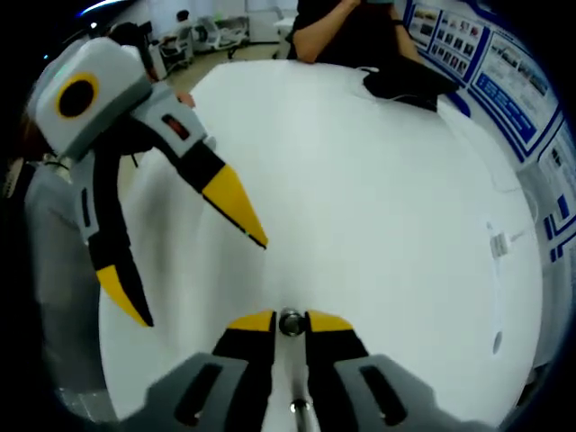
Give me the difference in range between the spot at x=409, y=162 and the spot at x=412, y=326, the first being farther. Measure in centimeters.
8.9
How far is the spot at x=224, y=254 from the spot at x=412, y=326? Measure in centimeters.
20.1
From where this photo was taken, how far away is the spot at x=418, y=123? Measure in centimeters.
28.8
